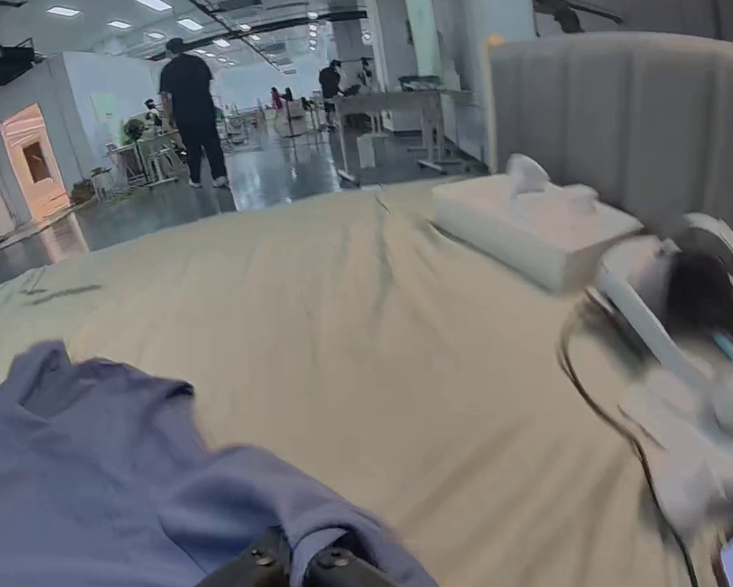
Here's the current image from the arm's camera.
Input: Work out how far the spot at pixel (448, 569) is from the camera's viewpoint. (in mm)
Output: Approx. 190 mm
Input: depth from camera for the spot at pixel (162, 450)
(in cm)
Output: Approx. 24.8 cm
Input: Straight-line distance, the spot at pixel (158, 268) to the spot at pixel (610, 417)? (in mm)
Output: Approx. 731 mm
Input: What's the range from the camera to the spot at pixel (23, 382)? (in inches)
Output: Approx. 12.5 in
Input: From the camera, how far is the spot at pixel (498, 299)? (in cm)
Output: Approx. 46.2 cm
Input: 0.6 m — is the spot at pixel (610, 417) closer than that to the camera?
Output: Yes
